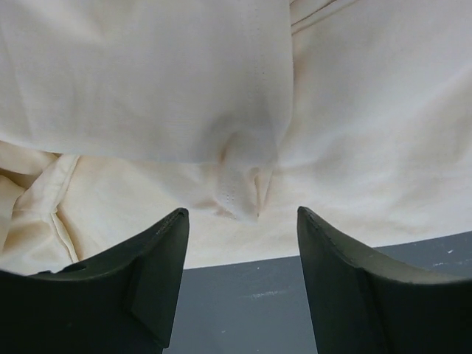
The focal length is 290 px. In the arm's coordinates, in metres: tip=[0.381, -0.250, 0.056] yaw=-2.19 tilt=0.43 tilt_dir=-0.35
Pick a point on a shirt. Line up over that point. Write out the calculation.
Shirt: pixel (240, 181)
Spot straight below the gripper: (246, 193)
Error right in the image ≈ -0.004 m
Error up in the image ≈ 0.008 m
Image right, in the arm's axes = (cos(yaw), sin(yaw)) = (cos(-2.19), sin(-2.19)) = (-0.580, -0.814)
Image up, in the arm's axes = (-sin(yaw), cos(yaw)) = (0.814, -0.580)
Move = error right · image right + error up · image up = -0.004 · (-0.580, -0.814) + 0.008 · (0.814, -0.580) = (0.009, -0.001) m
Target = tip + move = (0.381, -0.250) + (0.009, -0.001) = (0.390, -0.251) m
Distance to move = √(0.009² + (-0.001)²) = 0.009 m
Lined up before the move (within 0.02 m)? 0.009 < 0.02, so yes
